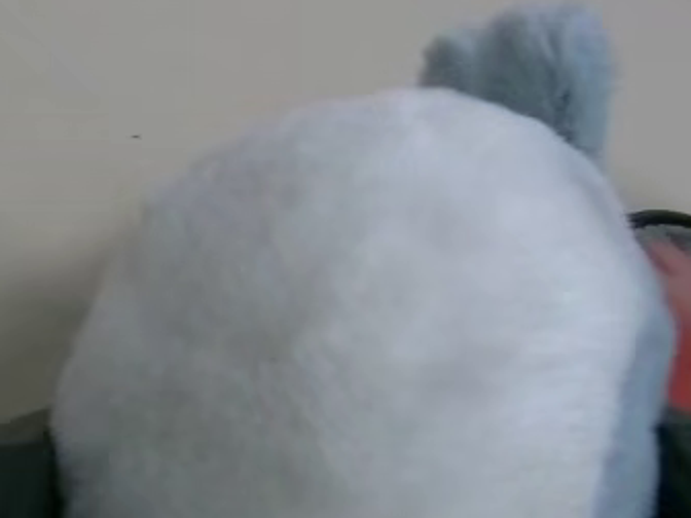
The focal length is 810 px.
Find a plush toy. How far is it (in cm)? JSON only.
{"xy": [360, 391], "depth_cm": 6.3}
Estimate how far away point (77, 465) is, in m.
0.075
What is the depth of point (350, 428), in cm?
6.3
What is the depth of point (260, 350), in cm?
6.6
